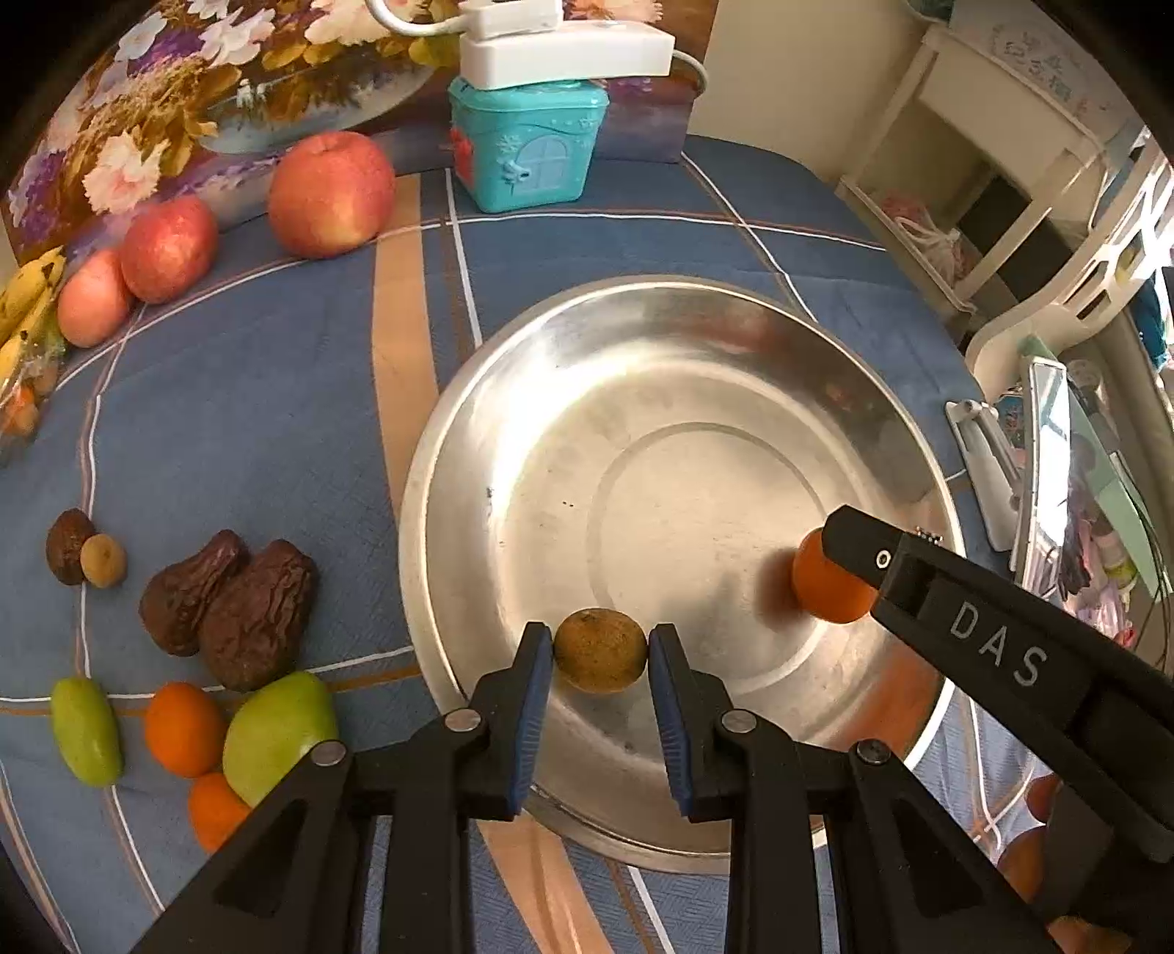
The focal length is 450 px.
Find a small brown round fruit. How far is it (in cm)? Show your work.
Position in the image: (600, 650)
Opposite edges: (600, 607), (600, 694)
Size in pixels = 694 - 607 = 87 px
Physical size ≈ 2.4 cm
Distance = focal length * physical size / size in pixels = 450 * 2.4 / 87 = 12.4 cm
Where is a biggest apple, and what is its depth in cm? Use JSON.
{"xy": [330, 194], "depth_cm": 15.5}
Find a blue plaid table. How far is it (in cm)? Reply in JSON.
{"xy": [235, 396], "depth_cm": 15.4}
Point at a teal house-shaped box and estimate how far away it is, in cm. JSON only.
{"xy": [525, 144], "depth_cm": 18.4}
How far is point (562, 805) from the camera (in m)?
0.107
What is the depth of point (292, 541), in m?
0.144
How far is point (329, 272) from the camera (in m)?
0.186
